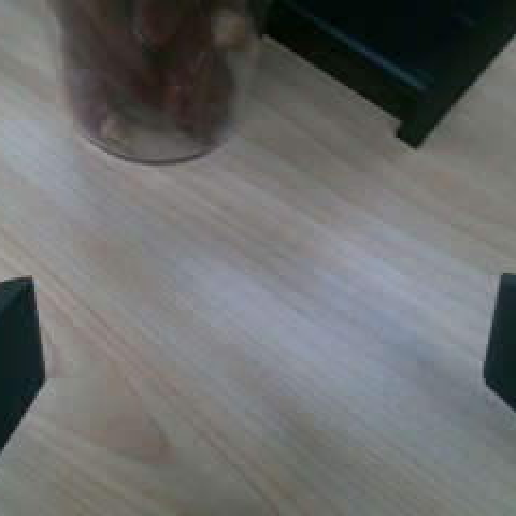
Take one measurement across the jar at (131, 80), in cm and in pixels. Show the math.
Actual size ≈ 5.4 cm
Endpoints: (65, 80), (248, 80)
Apparent size = 248 - 65 = 183 px
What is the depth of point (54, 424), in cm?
12.1
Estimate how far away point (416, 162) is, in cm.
17.1
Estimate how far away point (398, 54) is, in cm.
16.6
